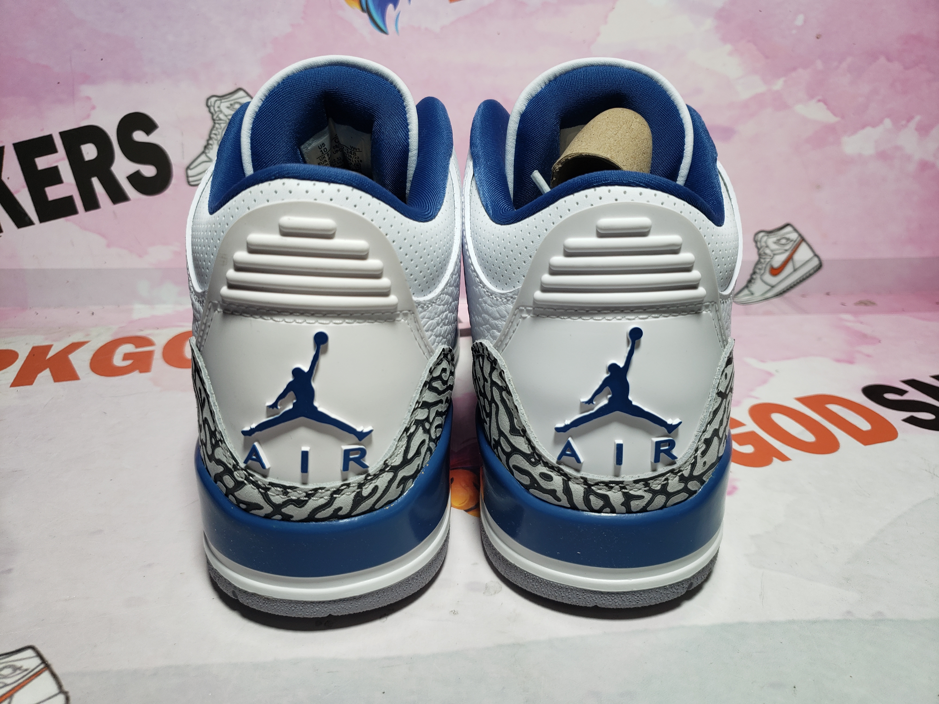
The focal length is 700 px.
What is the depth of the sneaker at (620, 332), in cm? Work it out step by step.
Opposite edges: (602, 56), (602, 608)
Physical size across the line of sight ~ 25.8 cm
Size in pixels = 608 - 56 = 552 px
Distance = focal length * physical size / size in pixels = 700 * 25.8 / 552 = 32.7 cm
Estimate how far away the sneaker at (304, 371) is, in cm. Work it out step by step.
Opposite edges: (322, 56), (322, 614)
Physical size across the line of sight ~ 25.9 cm
Size in pixels = 614 - 56 = 558 px
Distance = focal length * physical size / size in pixels = 700 * 25.9 / 558 = 32.5 cm
